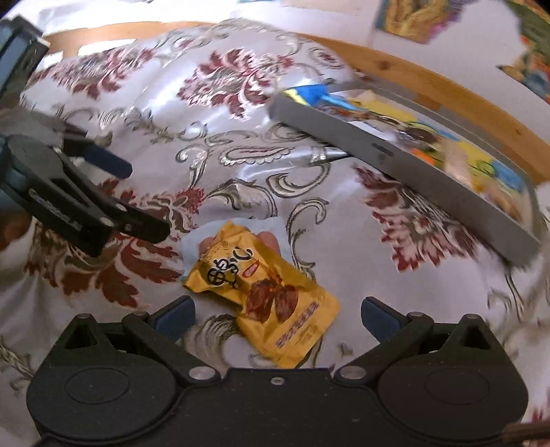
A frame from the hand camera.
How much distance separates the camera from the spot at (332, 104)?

It's about 33.0 cm away.

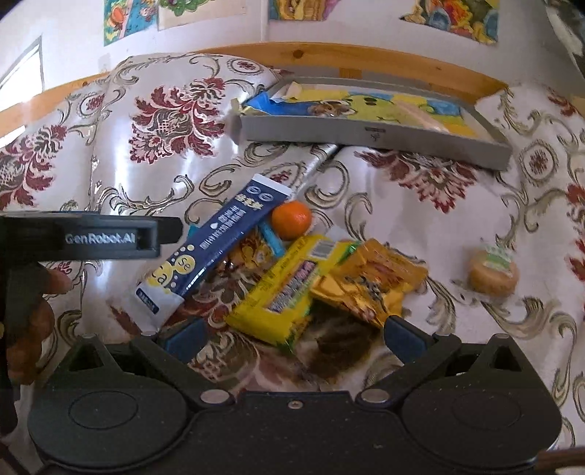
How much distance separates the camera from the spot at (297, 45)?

It's about 43.9 cm away.

